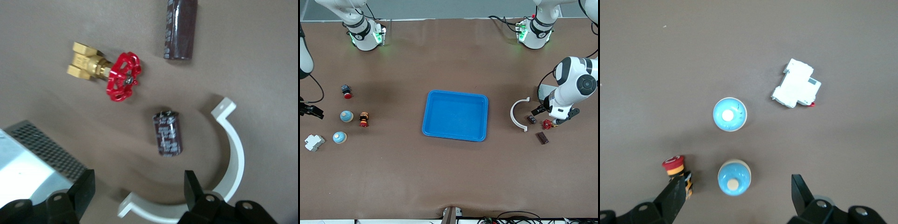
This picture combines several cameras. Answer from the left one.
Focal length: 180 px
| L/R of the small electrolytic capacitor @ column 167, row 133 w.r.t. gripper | Right. |
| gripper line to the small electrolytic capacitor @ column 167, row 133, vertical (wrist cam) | Up 37 millimetres. |
